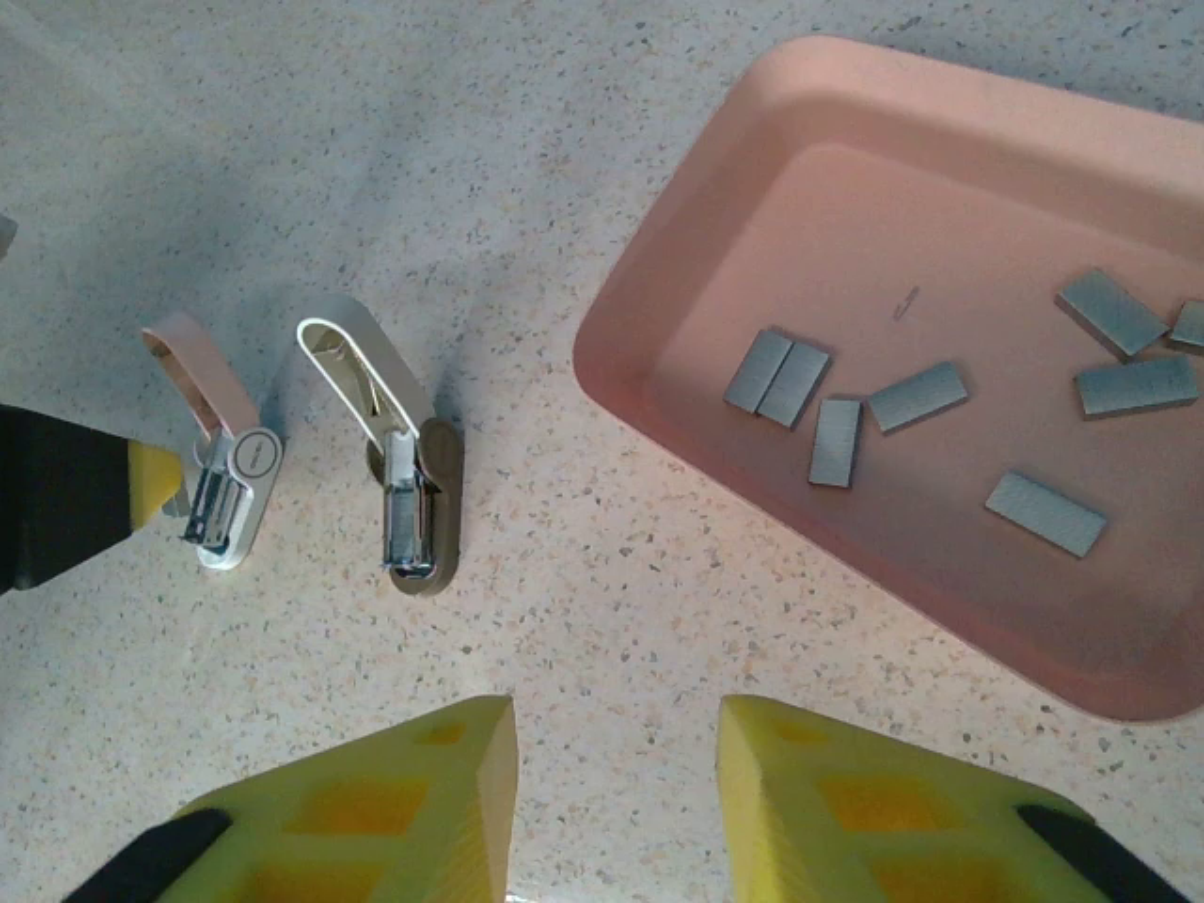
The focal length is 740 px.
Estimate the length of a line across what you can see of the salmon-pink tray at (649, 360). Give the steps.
Real span ≈ 13.6 cm
Edge pixels: (856, 569), (1142, 111)
Apparent span = √((1142 − 856)² + (569 − 111)²) = 540 px
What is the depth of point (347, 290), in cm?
34.2
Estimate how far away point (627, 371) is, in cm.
25.1
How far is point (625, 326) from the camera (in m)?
0.24
